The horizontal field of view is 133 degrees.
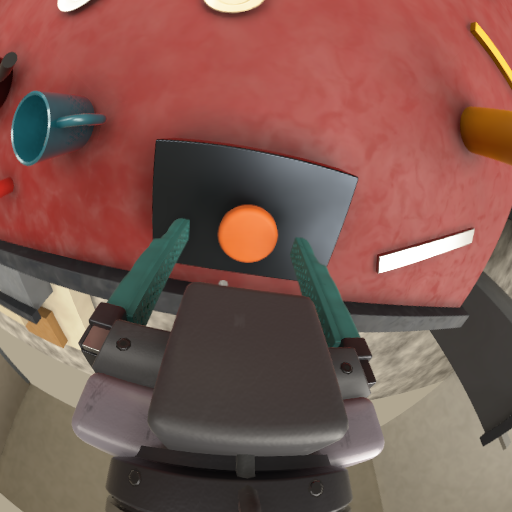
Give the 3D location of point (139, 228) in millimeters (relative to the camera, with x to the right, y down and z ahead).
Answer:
(-144, -34, 246)

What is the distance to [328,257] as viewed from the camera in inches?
8.47

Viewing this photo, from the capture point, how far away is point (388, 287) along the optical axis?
306 mm

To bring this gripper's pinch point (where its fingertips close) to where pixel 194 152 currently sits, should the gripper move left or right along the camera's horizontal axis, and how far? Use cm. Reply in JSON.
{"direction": "left", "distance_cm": 3.9}

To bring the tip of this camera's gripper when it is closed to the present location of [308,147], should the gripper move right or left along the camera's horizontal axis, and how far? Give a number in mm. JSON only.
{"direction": "right", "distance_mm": 66}

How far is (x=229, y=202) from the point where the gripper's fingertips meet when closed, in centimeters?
3.8

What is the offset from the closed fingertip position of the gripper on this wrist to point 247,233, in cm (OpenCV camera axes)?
(0.5, -0.2, -1.2)

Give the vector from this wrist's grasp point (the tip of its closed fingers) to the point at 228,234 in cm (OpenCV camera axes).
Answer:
(-0.8, -0.1, -1.2)

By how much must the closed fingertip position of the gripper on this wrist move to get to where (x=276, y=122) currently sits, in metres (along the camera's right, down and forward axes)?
(0.032, -0.119, 0.024)

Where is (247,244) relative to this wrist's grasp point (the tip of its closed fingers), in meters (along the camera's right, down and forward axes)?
(0.005, 0.006, -0.007)

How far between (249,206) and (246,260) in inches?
1.62

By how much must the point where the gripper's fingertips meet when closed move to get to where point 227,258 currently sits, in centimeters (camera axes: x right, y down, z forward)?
(-1.6, 1.6, 4.5)

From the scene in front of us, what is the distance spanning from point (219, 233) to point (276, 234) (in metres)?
0.04

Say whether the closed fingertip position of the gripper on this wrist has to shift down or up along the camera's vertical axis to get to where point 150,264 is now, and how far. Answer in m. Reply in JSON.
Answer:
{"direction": "down", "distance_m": 0.018}

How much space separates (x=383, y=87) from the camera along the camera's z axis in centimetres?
16.4

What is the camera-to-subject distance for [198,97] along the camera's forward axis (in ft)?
0.57

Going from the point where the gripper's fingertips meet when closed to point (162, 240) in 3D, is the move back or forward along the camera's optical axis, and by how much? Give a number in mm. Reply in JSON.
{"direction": "back", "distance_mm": 45}

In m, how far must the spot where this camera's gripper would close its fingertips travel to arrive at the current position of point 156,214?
0.09

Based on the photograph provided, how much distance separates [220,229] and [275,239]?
4.0 centimetres

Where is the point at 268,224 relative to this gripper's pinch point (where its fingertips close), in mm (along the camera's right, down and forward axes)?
(20, -8, -15)
